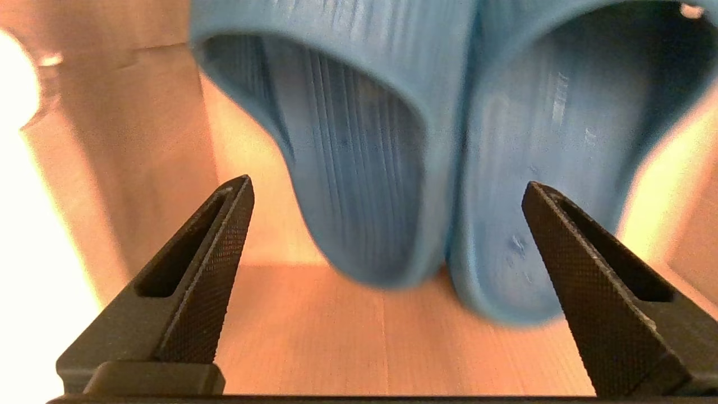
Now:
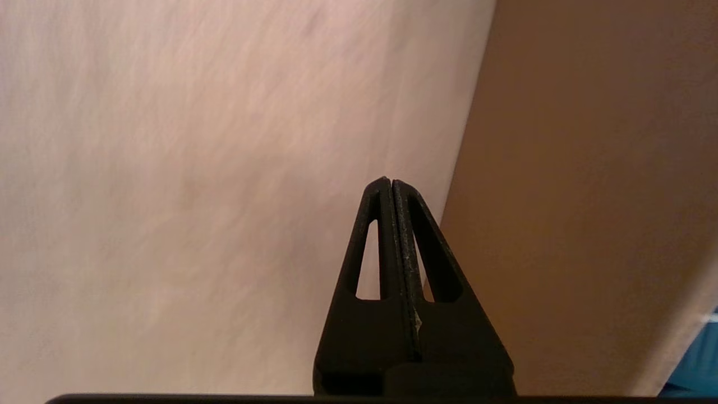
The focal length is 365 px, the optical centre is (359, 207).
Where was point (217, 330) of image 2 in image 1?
out of view
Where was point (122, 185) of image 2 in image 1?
out of view
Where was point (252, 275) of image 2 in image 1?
out of view
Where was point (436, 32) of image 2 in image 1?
out of view
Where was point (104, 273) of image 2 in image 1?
out of view
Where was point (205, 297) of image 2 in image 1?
out of view
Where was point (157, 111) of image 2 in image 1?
out of view
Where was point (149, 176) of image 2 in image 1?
out of view
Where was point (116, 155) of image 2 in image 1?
out of view
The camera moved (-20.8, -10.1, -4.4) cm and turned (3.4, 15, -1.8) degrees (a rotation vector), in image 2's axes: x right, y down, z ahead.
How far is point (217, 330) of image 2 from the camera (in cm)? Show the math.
In image 1: out of view, so can't triangulate
Depth by eye ~ 20.9 cm
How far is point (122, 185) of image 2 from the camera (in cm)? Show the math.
In image 1: out of view, so can't triangulate
Depth by eye ~ 16.8 cm
